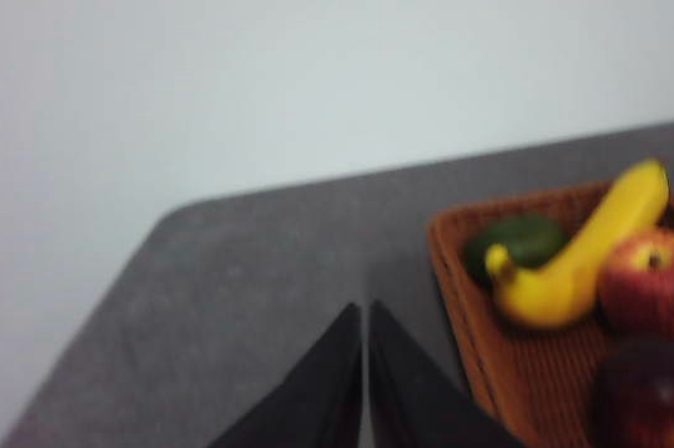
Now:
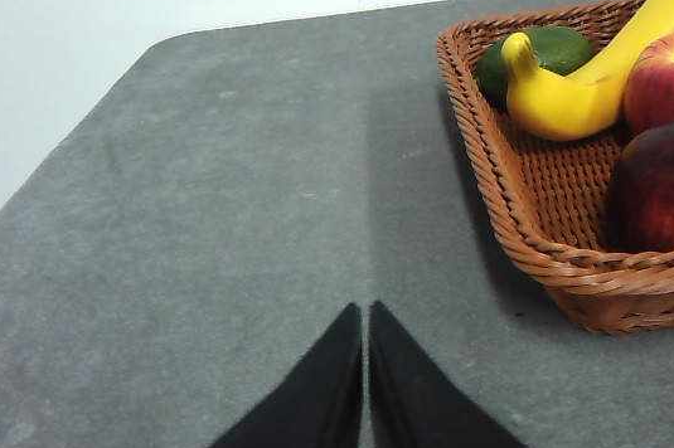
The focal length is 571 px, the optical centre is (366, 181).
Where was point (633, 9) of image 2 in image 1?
[598, 196]
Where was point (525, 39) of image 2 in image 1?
[505, 253]
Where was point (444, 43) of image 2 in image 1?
[432, 231]
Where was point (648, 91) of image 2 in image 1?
[617, 292]
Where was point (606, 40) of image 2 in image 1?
[578, 225]
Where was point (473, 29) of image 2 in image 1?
[458, 216]
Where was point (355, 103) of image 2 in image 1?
[356, 280]
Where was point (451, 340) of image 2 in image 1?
out of view
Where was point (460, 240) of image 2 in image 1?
hidden
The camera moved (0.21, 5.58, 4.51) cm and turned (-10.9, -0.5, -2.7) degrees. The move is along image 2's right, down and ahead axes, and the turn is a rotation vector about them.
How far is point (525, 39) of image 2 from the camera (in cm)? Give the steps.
Same point in image 1: (505, 253)
Lens distortion: small
With the camera's turn undone = (505, 253) rotated by (10.9, 0.5, 2.7) degrees = (508, 151)
Parallax in y = 151 - 39 = 112 px
Pixels from centre = 151 - 181 = -30 px
Depth = (focal length * move down - pixels from centre * move ahead) / parallax = (571 * 5.58 - (-30) * 4.51) / 112 = (3186.18 - (-135.3)) / 112 = 3321.48 / 112 = 29.7 cm
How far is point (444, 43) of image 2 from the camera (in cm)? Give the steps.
Same point in image 1: (432, 231)
Lens distortion: small
With the camera's turn undone = (432, 231) rotated by (10.9, 0.5, 2.7) degrees = (437, 125)
Parallax in y = 125 - 43 = 82 px
Pixels from centre = 125 - 181 = -56 px
Depth = (focal length * move down - pixels from centre * move ahead) / parallax = (571 * 5.58 - (-56) * 4.51) / 82 = (3186.18 - (-252.56)) / 82 = 3438.74 / 82 = 41.9 cm
